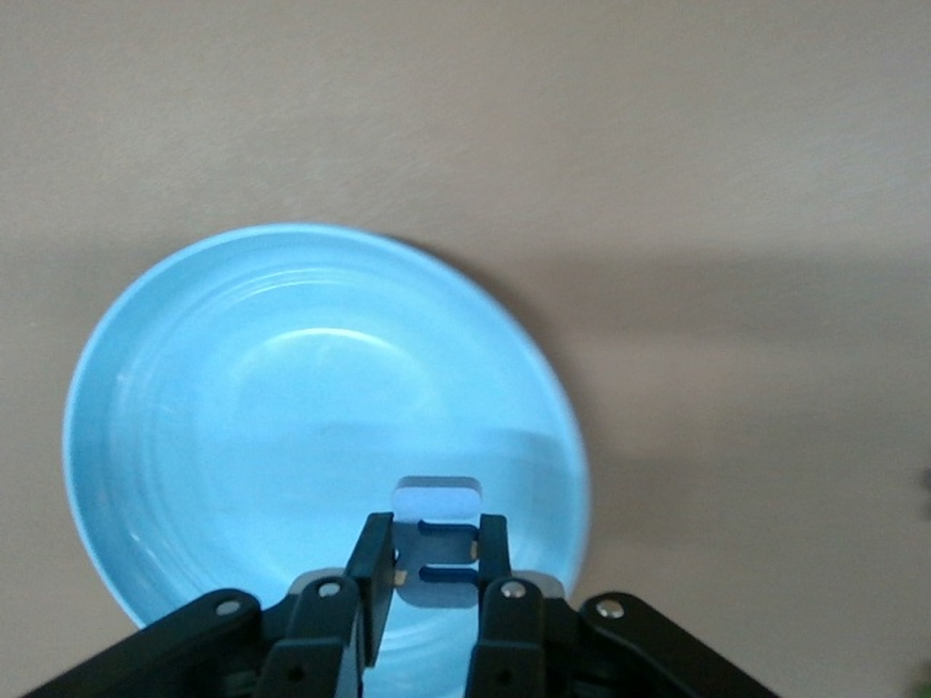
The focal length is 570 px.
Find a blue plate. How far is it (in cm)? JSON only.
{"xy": [288, 370], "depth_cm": 22.3}
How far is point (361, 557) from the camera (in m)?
0.135
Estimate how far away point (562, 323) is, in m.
0.212
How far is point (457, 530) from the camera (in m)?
0.150
